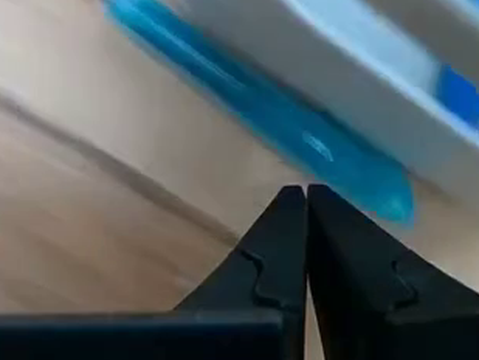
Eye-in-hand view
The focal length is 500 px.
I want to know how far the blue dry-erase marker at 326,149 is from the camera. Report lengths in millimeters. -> 121 millimeters.
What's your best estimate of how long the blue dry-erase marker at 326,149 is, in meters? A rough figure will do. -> 0.09 meters.
